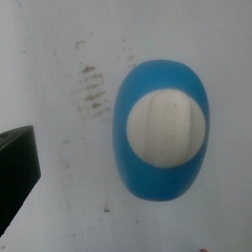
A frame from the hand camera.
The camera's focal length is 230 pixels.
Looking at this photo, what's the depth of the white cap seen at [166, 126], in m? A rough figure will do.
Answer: approx. 0.09 m
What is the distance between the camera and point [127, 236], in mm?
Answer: approx. 296 mm
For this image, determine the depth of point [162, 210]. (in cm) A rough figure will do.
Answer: approx. 29 cm
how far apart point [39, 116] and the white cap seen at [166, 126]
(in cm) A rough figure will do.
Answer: approx. 24 cm
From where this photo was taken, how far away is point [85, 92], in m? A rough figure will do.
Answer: approx. 0.29 m
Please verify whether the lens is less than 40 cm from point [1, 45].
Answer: yes
